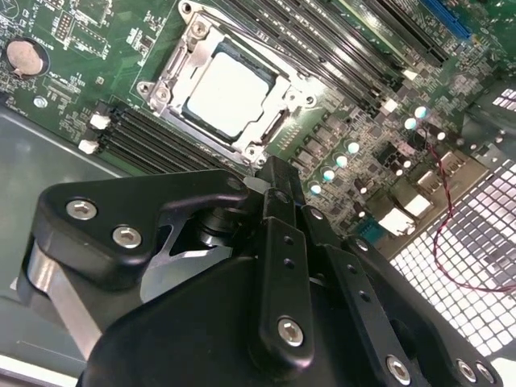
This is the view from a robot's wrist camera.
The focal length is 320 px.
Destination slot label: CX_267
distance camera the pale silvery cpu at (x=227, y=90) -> 206 millimeters.
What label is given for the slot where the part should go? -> The destination slot label is CX_267.
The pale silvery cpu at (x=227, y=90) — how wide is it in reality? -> 44 millimeters.
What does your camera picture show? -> It shows a black robotic gripper held over a green computer motherboard with a processor in its socket.
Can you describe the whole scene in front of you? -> Black gripper fingers with silver screws fill the lower middle of the view, over a green circuit board. The board has a processor in a metal socket frame, rows of dark slots, a round coin battery and many small components. A metal surface is at the lower left, and a perforated metal panel with a thin red wire across it is at the right.
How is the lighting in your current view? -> Bright, with some washed-out highlights.
